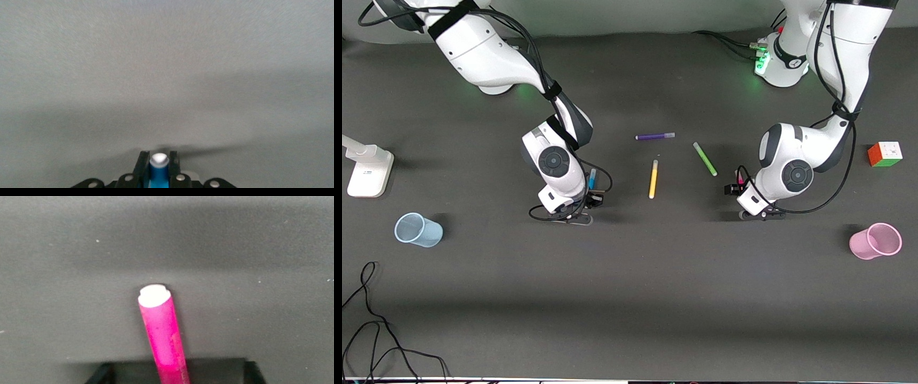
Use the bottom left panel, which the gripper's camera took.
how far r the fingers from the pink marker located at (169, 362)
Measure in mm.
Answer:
38 mm.
